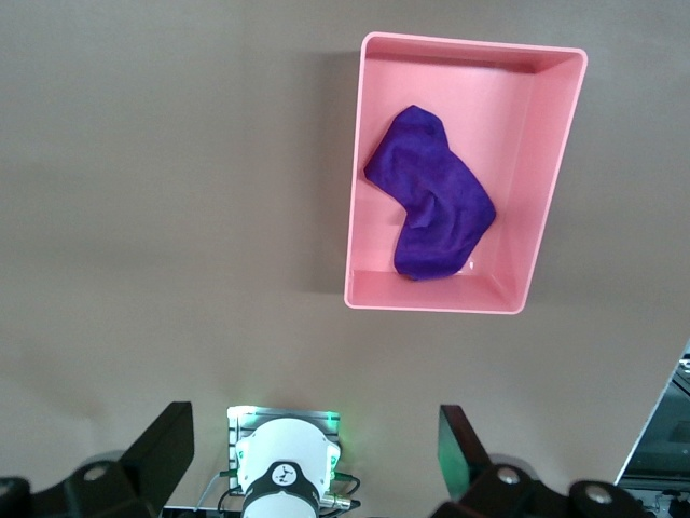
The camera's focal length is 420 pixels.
So is the pink rectangular plastic bin located at (544, 193) left of the fingers, or right of them? Reply in plain English.
Should be right.

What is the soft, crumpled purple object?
A piece of cloth

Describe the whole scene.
A pink rectangular bin with a crumpled purple cloth inside sits on a plain grey-beige surface. Black gripper parts reach in from the bottom corners, and between them is a white rounded device with a round black-and-white emblem and a greenish glow. A dark, shiny area shows at the lower right edge.

how far ahead along the gripper direction is the pink rectangular plastic bin located at (544, 193)
Round it. Reply in plain English.
The pink rectangular plastic bin located at (544, 193): 35 centimetres.

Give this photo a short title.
Purple cloth in a pink bin

camera view, up or down, to get the fingers pointed at the pink rectangular plastic bin located at (544, 193)
Reply in plain English.
Go up.

